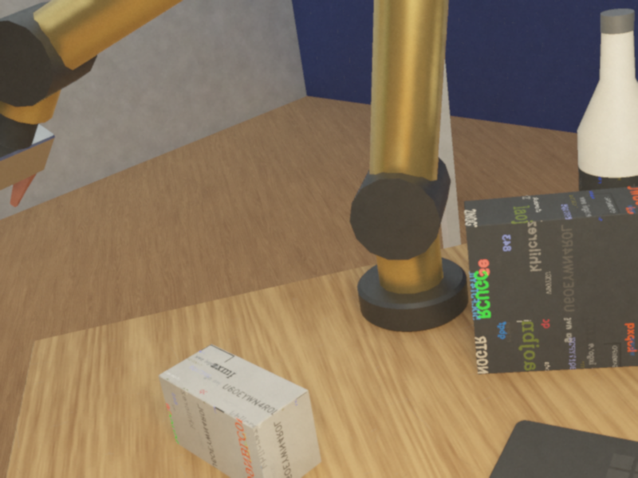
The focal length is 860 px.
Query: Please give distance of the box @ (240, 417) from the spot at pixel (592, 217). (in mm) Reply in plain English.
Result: Measured in 3D, the distance from the box @ (240, 417) to the spot at pixel (592, 217) is 346 millimetres.
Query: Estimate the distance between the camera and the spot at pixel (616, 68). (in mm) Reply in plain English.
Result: Seen from the camera, the spot at pixel (616, 68) lies at a depth of 813 millimetres.
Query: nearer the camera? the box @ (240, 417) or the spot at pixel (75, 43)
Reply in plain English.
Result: Looking at the box @ (240, 417) and the spot at pixel (75, 43), the camera sits closer to the box @ (240, 417).
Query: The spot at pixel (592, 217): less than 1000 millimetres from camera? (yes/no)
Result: yes
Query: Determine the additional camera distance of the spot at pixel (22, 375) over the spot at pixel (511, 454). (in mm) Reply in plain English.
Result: The distance from the camera to the spot at pixel (22, 375) exceeds that to the spot at pixel (511, 454) by 1747 millimetres.
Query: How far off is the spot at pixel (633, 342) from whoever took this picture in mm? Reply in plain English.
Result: The spot at pixel (633, 342) has a depth from the camera of 795 millimetres.
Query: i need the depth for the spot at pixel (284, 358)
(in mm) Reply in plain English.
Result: Looking through the camera, the spot at pixel (284, 358) is about 908 millimetres away.
